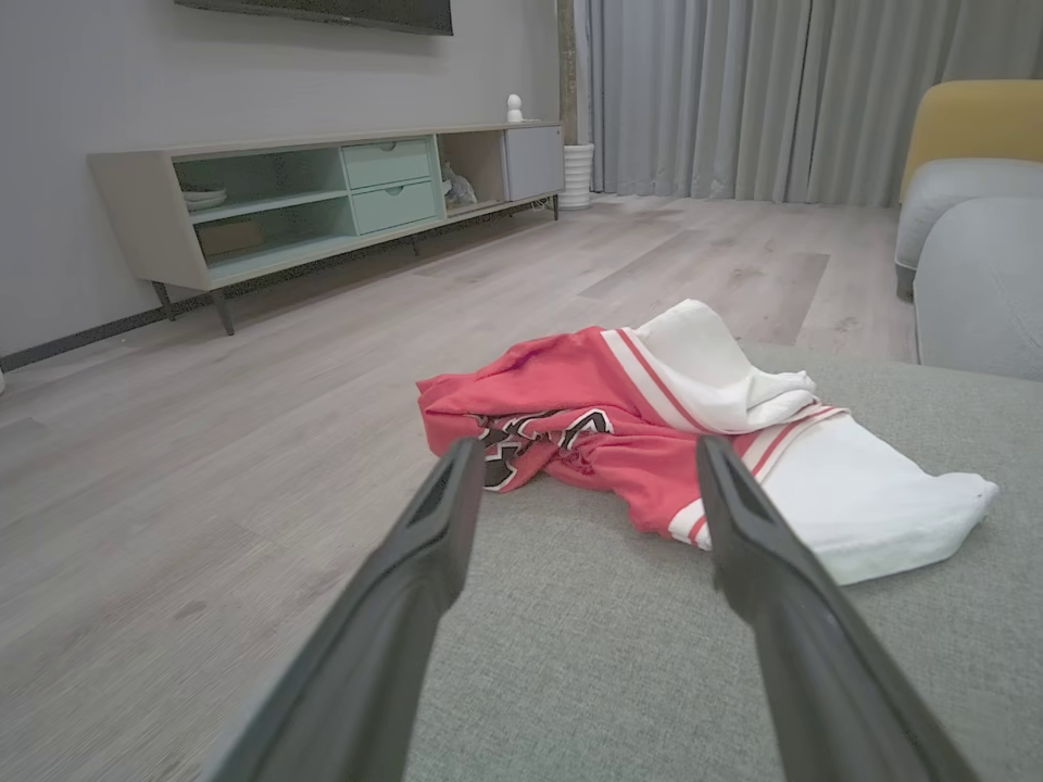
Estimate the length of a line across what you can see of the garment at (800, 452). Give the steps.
Physical span ≈ 26.9 cm
Endpoints: (489, 366), (987, 504)
Span in the image = √((987 - 489)² + (504 - 366)²) = 517 px
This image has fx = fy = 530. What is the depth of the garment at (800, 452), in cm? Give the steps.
Distance = focal length · physical span / span in the image = 530 · 26.9 / 517 = 27.6 cm
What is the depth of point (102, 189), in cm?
145.1
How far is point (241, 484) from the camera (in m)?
0.929
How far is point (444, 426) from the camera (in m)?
0.298
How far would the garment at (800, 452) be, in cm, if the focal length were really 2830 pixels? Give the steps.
Distance = focal length · physical span / span in the image = 2830 · 26.9 / 517 = 147.2 cm
